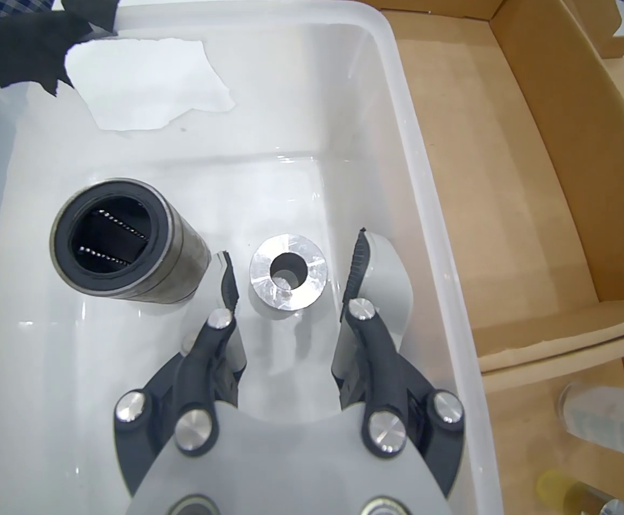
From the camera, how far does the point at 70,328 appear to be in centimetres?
15.1

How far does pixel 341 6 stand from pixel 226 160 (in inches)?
4.69

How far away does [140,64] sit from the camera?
111mm

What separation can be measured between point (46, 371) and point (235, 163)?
0.18 meters

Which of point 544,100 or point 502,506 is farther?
point 544,100

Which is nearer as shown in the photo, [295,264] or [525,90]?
[295,264]

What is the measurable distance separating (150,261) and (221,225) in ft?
0.27

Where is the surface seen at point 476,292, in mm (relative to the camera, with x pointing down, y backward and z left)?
(26, -190, -120)

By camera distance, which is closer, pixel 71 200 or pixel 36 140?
pixel 71 200

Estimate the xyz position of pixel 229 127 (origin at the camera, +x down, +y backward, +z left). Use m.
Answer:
(-0.083, -0.161, 0.054)

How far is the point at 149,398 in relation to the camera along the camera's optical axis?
6.7cm

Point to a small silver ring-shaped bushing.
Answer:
[289,277]

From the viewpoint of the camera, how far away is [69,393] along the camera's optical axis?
143 mm

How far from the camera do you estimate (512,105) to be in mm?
236

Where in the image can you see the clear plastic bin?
[424,205]

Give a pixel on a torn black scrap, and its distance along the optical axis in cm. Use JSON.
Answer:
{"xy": [41, 43], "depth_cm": 9.1}

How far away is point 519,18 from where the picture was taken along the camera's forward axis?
228mm

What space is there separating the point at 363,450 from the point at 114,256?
5.72 inches

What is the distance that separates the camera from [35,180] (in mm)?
147

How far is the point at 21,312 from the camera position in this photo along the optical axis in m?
0.14

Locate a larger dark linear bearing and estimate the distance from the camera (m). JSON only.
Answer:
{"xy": [124, 243], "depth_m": 0.137}
